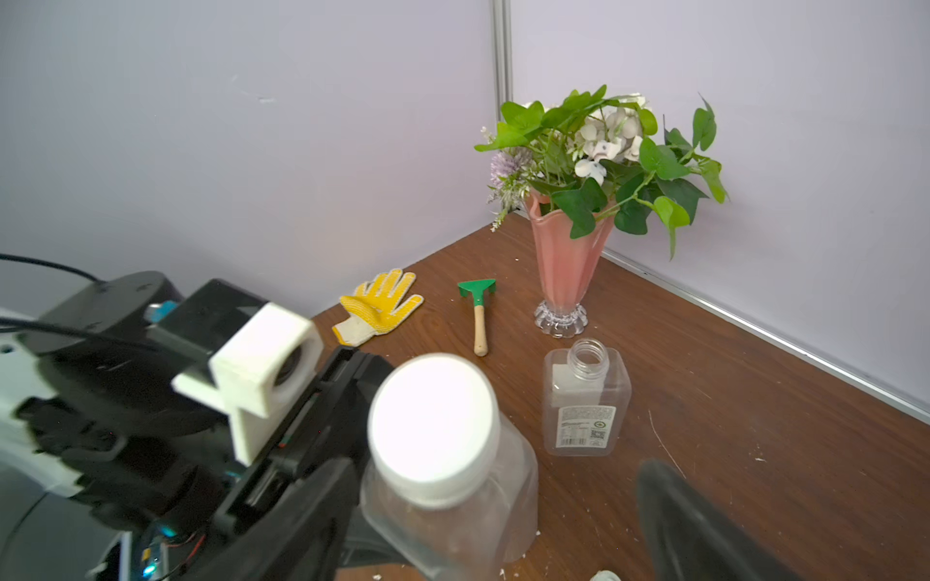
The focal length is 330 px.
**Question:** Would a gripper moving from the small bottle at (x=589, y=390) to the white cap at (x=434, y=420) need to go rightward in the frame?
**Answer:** No.

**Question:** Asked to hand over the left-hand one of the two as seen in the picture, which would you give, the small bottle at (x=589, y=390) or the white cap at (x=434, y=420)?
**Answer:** The white cap.

